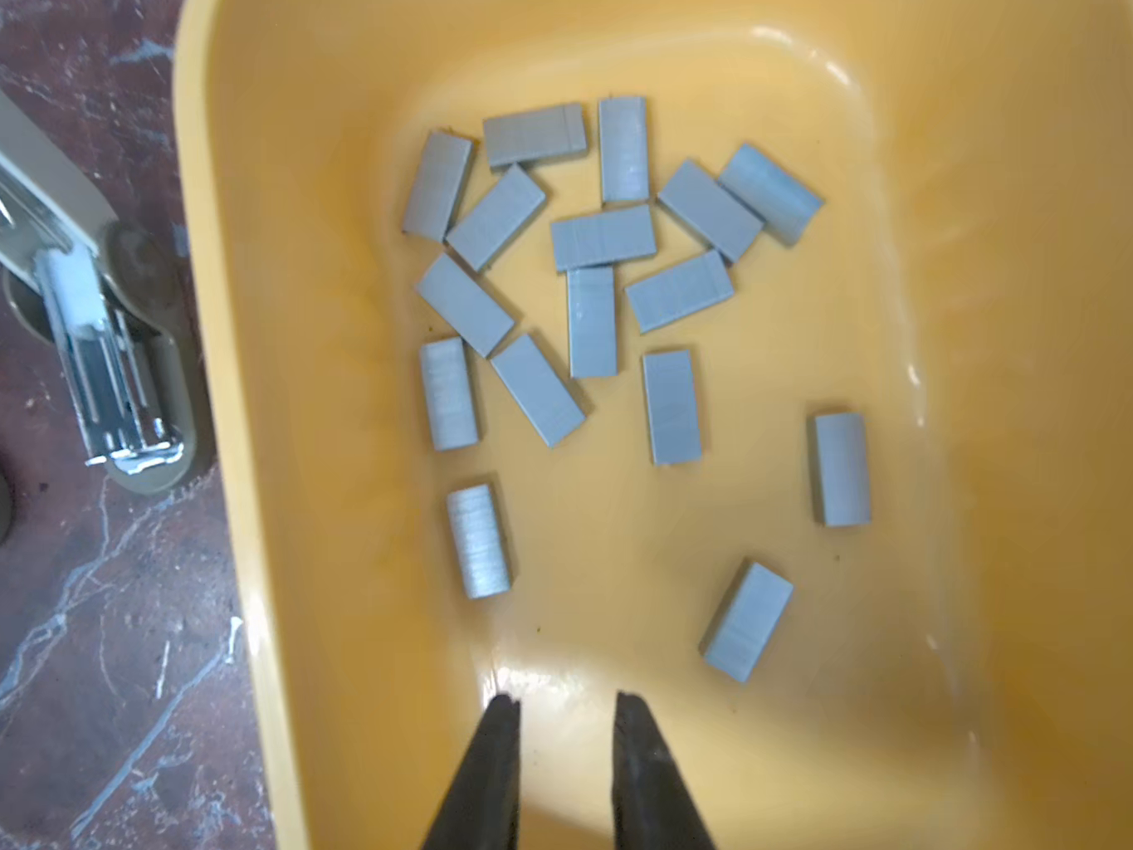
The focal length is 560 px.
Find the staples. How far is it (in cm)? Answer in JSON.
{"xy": [594, 244], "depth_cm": 15.1}
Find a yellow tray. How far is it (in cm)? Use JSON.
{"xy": [217, 331], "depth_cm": 9.5}
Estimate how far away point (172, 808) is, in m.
0.158
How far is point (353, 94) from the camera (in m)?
0.134
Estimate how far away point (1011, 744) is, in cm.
13.8
